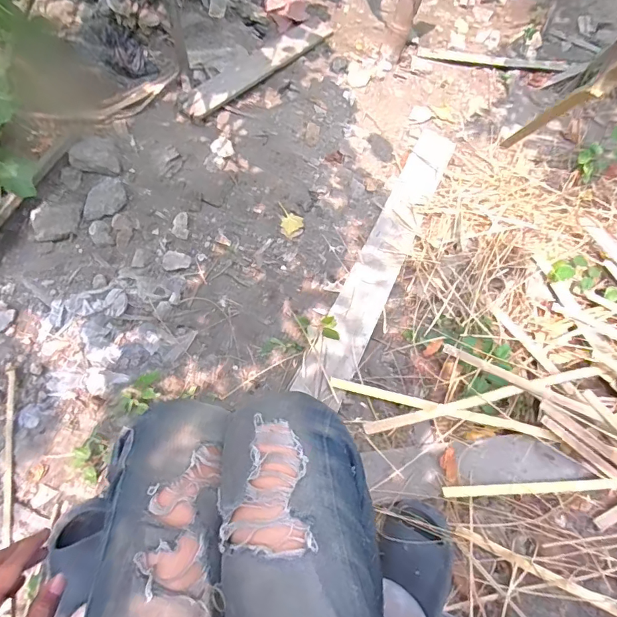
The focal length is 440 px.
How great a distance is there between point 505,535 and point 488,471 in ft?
0.35

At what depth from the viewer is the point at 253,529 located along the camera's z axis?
0.37 meters

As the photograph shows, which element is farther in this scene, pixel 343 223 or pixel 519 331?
pixel 343 223

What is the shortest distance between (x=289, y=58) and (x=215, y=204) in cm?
54.6

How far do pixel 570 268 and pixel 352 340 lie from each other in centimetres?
55.3

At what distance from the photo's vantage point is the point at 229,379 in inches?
37.41

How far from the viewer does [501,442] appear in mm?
845

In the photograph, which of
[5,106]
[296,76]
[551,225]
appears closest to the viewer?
[5,106]

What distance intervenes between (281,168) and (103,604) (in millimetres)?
1062

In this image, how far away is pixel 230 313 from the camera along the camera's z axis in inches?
40.61

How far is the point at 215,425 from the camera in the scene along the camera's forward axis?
17.32 inches

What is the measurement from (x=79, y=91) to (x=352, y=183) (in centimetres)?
78.3

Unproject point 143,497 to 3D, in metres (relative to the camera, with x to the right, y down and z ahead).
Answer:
(-0.150, 0.173, 0.403)

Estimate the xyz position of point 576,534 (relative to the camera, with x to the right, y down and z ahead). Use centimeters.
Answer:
(45.2, 38.2, 74.6)

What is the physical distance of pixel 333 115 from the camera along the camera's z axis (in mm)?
1303

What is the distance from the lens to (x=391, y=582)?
652mm

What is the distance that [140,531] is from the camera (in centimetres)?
38.7

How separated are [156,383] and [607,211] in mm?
1187

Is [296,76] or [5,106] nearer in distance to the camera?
[5,106]

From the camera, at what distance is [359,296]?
1.04 meters

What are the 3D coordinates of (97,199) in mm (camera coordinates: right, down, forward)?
(-528, -273, 1105)

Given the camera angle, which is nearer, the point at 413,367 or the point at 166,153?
the point at 413,367

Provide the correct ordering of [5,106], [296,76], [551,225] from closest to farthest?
[5,106], [551,225], [296,76]
